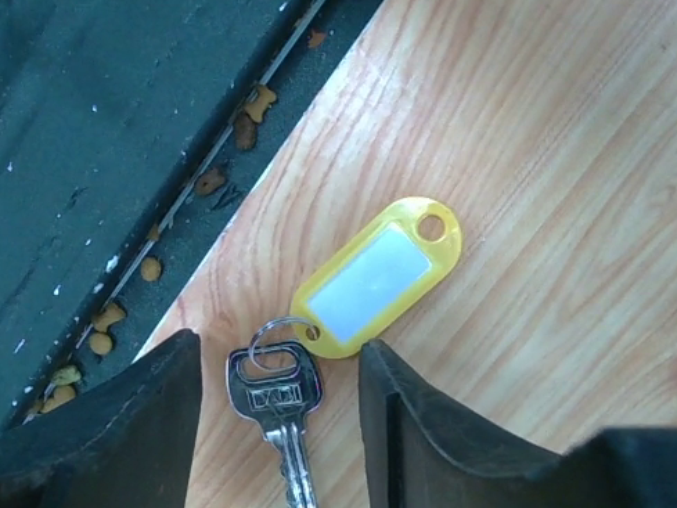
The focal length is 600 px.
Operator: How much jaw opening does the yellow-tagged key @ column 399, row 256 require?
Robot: 22 millimetres
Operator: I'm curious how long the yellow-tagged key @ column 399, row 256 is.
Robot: 50 millimetres
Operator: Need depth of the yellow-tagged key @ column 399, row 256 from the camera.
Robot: 147 millimetres
